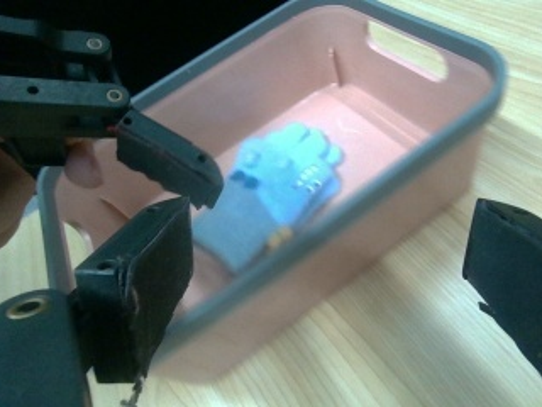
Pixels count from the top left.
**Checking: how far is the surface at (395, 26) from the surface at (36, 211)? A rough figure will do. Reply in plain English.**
Close to 382 mm.

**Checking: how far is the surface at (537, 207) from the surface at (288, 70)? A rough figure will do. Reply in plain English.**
Close to 223 mm.

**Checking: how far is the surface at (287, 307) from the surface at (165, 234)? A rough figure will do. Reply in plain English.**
Close to 147 mm.

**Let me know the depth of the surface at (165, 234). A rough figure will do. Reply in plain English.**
Roughly 79 mm from the viewpoint.

